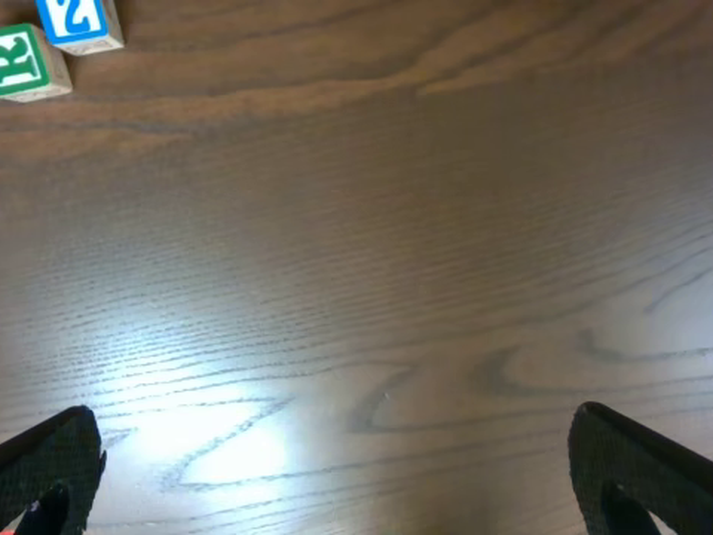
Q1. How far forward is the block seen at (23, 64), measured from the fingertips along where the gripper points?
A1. 7 inches

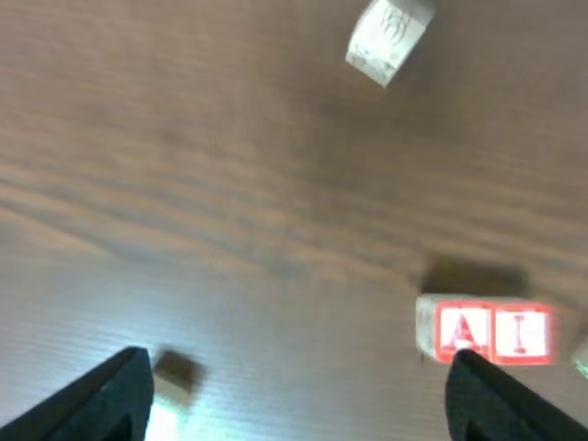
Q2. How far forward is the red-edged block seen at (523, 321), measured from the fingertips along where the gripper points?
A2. 4 inches

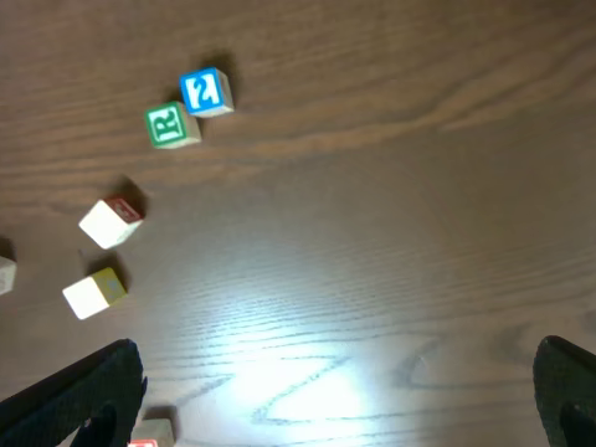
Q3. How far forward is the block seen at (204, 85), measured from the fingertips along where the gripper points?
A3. 10 inches

